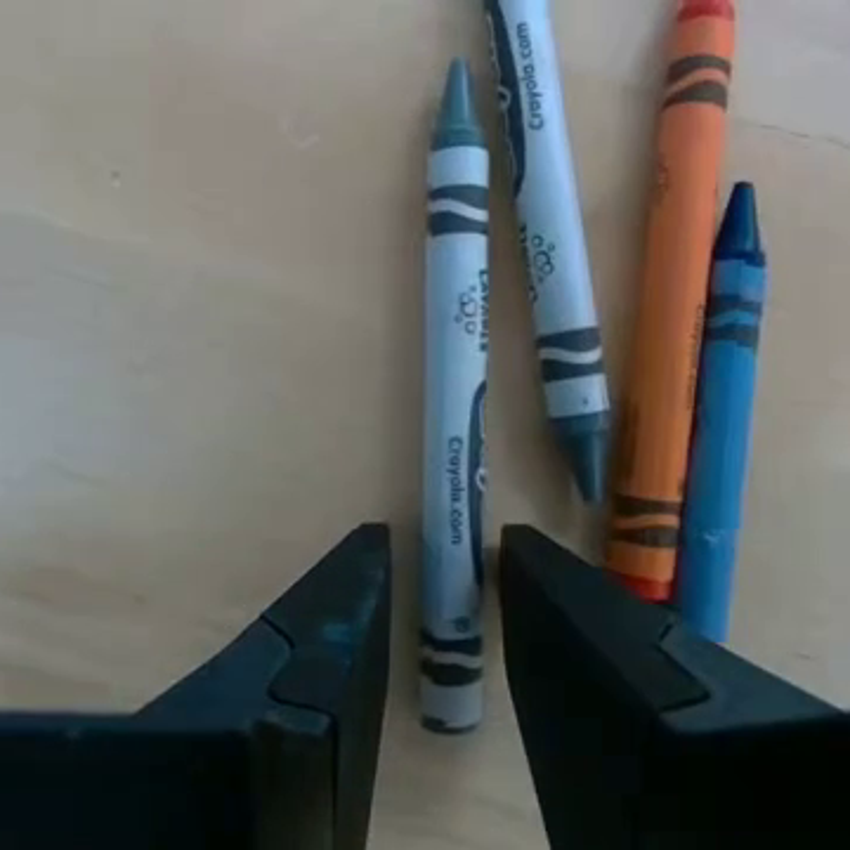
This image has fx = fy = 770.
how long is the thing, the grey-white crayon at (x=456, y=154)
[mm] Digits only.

90

